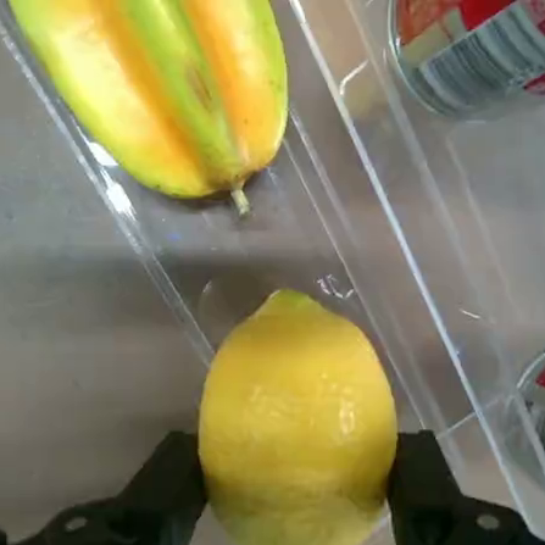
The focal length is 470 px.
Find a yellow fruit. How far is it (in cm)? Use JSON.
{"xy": [296, 426], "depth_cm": 11.0}
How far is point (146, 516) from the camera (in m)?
0.10
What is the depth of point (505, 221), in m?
0.24
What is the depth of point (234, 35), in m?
0.14
